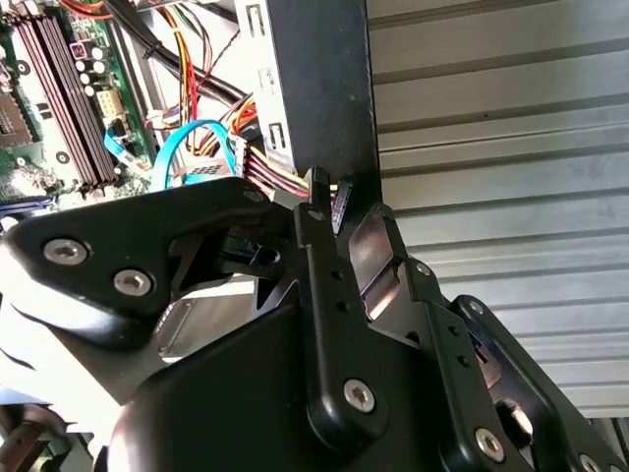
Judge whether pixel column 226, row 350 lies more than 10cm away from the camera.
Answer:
No.
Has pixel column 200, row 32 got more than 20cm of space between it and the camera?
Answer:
Yes.
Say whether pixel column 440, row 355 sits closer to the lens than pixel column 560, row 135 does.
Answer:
Yes.
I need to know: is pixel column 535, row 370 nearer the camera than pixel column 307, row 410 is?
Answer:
No.
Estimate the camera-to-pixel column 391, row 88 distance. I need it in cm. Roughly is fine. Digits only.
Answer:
32
